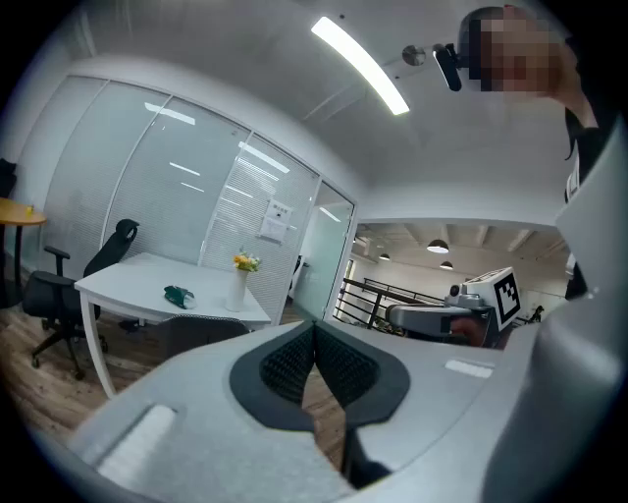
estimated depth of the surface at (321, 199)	2.62 m
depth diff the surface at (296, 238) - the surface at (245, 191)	0.49 m
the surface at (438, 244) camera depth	2.77 m
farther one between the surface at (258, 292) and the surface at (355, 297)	the surface at (355, 297)
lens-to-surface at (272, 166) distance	1.69 m
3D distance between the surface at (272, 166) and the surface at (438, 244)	3.67 m
